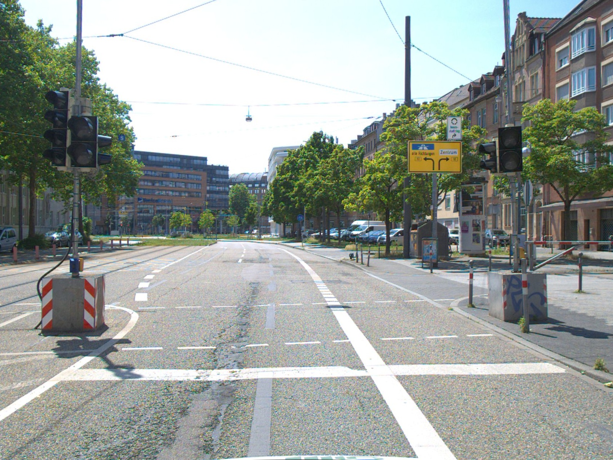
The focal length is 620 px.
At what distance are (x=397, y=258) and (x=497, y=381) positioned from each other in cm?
2547

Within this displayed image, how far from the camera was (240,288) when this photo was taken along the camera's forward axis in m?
16.1

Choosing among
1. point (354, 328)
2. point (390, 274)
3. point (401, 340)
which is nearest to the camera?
point (401, 340)

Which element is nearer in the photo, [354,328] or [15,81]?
[354,328]

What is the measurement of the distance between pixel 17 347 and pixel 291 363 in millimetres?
3741

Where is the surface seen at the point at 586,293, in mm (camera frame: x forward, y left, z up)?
(14446, -6514, -1410)

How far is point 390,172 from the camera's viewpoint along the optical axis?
30901mm

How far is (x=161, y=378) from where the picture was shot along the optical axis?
21.2 feet

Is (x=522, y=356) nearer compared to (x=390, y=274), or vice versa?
(x=522, y=356)

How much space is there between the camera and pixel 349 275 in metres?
21.6

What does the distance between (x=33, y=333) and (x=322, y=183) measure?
45790 millimetres

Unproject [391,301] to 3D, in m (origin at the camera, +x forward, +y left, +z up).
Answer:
(13.30, -1.83, -1.46)

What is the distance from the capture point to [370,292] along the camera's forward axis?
1519cm

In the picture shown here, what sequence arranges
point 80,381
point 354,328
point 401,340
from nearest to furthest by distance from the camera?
point 80,381 → point 401,340 → point 354,328

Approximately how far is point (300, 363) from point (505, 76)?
21.0ft

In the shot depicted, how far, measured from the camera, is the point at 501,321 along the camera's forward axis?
1048 cm

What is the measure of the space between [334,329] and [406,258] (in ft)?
71.1

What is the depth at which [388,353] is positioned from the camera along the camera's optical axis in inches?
306

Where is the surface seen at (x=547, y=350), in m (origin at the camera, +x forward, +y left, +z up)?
(8.14, -3.16, -1.50)

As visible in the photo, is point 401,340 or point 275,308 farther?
point 275,308

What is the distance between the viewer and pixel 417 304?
42.2ft

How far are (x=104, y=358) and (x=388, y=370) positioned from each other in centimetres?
339

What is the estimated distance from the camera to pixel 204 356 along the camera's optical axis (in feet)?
24.8
